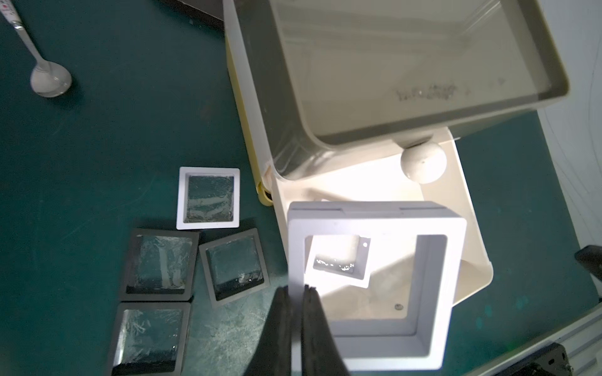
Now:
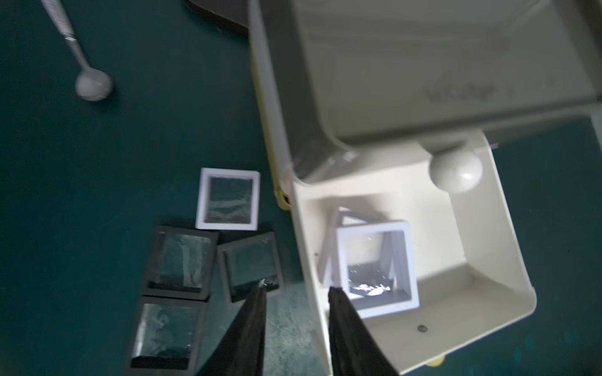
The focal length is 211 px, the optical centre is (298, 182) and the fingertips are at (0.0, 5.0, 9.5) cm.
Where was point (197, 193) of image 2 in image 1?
[176, 192]
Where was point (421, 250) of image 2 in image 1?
[393, 237]
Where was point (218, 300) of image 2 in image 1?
[202, 300]
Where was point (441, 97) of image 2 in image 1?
[409, 96]
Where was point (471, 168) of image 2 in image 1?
[438, 160]
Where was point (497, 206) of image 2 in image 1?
[460, 193]
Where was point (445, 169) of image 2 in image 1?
[415, 162]
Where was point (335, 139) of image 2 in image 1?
[315, 138]
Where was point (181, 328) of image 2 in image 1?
[165, 331]
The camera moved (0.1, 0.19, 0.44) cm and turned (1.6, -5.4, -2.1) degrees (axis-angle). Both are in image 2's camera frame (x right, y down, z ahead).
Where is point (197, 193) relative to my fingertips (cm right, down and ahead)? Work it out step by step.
Match in image 1: (176, 192)
Lens distortion: small
Corrected for the turn = (176, 192) rotated by (-1.6, 5.4, 2.1) degrees = (201, 193)
Disparity in x = 201 - 197 = 4 px, too small to triangulate
Estimated depth ≈ 26.4 cm
Right of the camera ≈ -12.6 cm
Down from the camera ≈ 1.2 cm
From the fingertips = (right, down, depth) - fingertips = (-12.6, 1.2, 26.4) - (0.0, 5.0, 9.5) = (-12.6, -3.8, 16.9) cm
If I closed now, would that point be between the fingertips? no
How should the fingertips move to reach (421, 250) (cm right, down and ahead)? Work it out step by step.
Match in image 1: (393, 237)
Lens distortion: small
Corrected for the turn = (393, 237) rotated by (-1.6, 5.4, 2.1) degrees = (417, 250)
Disparity in x = 417 - 421 = -4 px, too small to triangulate
Estimated depth ≈ 22.3 cm
Right of the camera ≈ 13.1 cm
Down from the camera ≈ 6.7 cm
From the fingertips = (right, down, depth) - fingertips = (13.1, 6.7, 22.3) - (0.0, 5.0, 9.5) = (13.1, 1.7, 12.8) cm
If I closed now, would that point be between the fingertips? no
